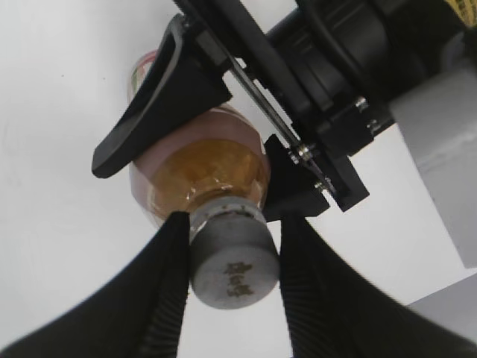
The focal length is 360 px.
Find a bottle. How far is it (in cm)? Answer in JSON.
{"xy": [207, 171], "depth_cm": 13.6}
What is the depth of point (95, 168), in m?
0.148
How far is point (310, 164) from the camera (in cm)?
15.5
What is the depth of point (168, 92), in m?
0.129
